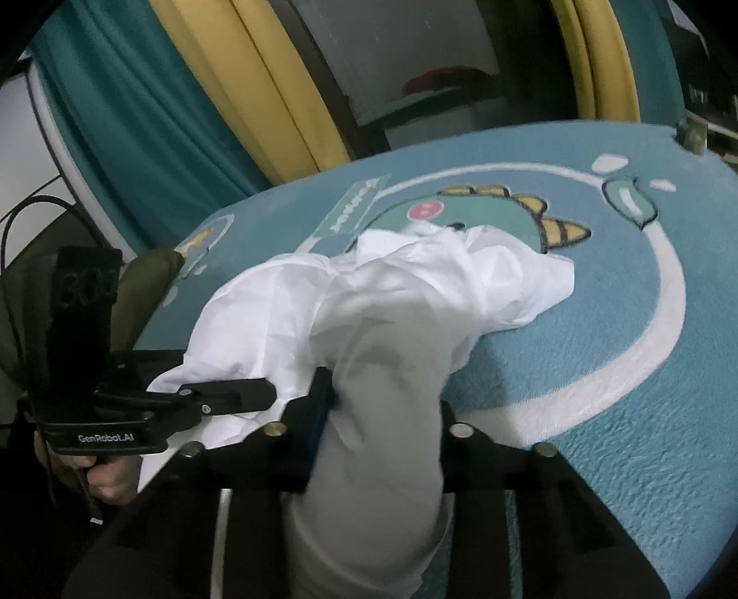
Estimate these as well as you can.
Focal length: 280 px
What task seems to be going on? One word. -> Folding
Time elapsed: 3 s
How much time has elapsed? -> 3 seconds
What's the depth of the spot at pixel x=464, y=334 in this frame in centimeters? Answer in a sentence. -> The distance from the camera to the spot at pixel x=464, y=334 is 11.8 cm.
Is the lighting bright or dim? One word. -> Dim
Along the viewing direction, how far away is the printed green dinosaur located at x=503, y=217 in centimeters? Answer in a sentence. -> The picture puts the printed green dinosaur located at x=503, y=217 at a depth of 20.7 cm.
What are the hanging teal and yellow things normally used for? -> Covering a window
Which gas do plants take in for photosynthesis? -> Carbon dioxide
